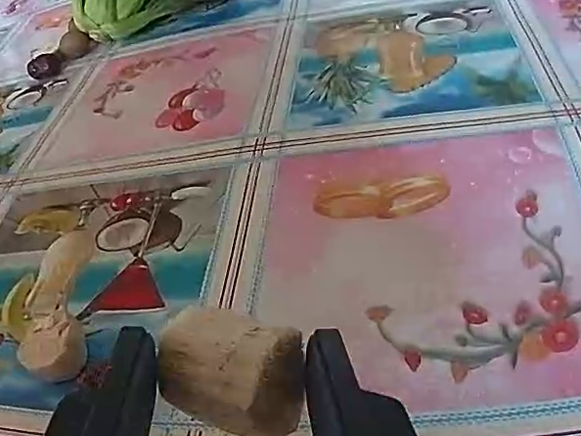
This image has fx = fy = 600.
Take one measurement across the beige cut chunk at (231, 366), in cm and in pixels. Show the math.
Actual size ≈ 2.4 cm
Edge pixels: (213, 427), (247, 315)
Apparent size = √((247 − 213)² + (427 − 315)²) = 117 px
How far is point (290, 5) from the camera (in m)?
0.39
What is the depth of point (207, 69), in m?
0.35
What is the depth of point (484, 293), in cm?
17.6
